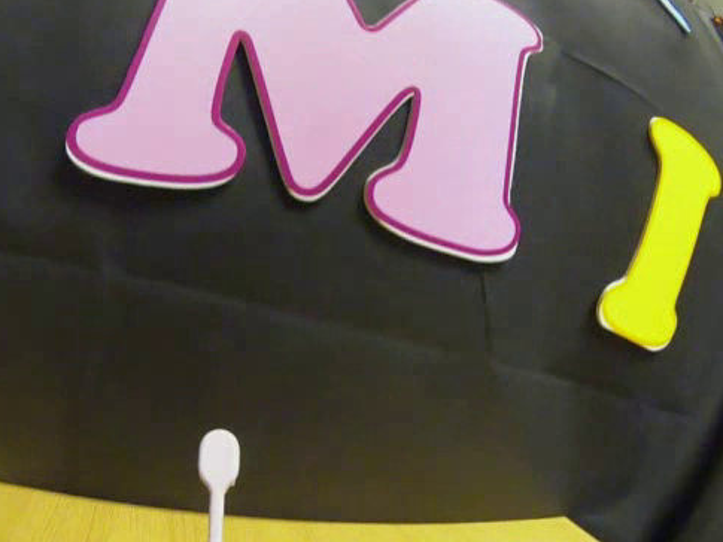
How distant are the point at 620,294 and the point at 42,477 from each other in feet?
2.071

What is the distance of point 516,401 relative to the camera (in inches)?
18.22

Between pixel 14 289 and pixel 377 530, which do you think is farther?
pixel 377 530

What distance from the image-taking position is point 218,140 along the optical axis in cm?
31.7

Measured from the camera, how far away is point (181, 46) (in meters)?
0.295

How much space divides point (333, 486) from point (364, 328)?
0.589ft

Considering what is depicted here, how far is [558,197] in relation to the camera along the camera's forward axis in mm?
434

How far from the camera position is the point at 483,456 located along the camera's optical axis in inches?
18.37

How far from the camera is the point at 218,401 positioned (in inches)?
13.91

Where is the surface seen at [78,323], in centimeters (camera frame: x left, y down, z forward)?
(20.6, 3.8, 30.4)

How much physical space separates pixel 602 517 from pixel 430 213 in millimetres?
593

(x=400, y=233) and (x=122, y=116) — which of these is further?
(x=400, y=233)

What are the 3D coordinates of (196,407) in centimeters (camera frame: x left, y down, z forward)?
(13.0, 12.3, 34.8)

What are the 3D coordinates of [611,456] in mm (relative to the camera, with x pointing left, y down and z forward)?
(-368, 251, 554)

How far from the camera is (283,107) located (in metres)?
0.329

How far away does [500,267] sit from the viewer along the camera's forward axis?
42.2 cm

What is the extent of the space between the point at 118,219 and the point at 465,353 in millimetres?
317

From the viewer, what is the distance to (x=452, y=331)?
416 millimetres

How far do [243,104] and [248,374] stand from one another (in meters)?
0.234

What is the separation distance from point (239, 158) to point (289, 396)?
0.216 m

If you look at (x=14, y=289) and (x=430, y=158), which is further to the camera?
(x=430, y=158)
